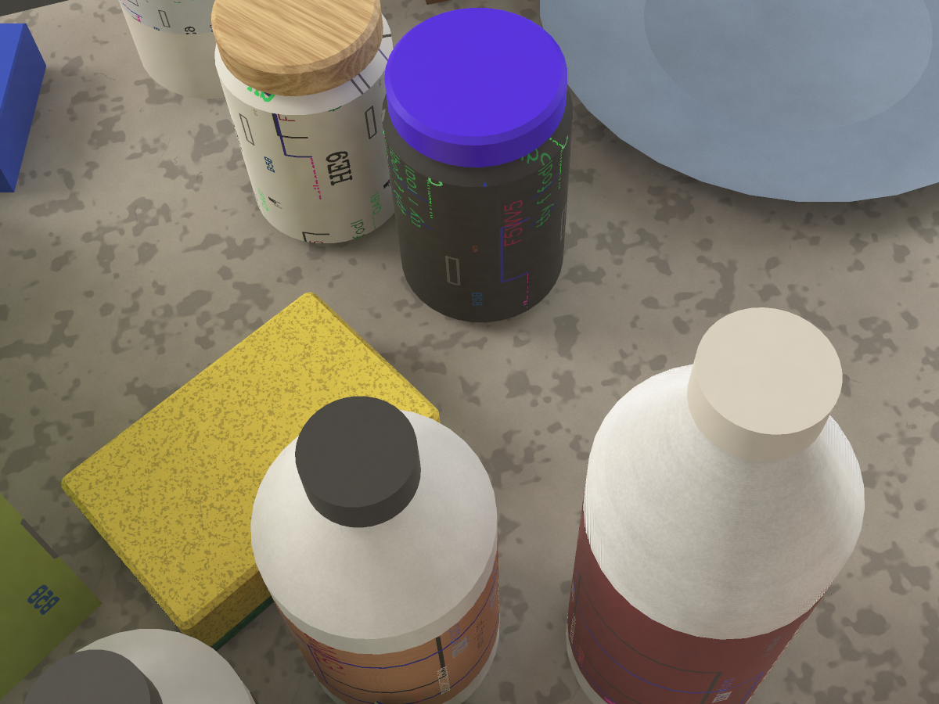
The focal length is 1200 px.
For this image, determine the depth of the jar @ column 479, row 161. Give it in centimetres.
~38.8 cm.
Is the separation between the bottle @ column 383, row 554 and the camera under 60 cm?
Yes.
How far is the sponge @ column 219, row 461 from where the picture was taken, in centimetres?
~41.2 cm.
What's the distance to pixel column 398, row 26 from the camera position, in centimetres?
~55.9 cm.
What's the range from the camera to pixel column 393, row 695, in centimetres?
~36.4 cm.
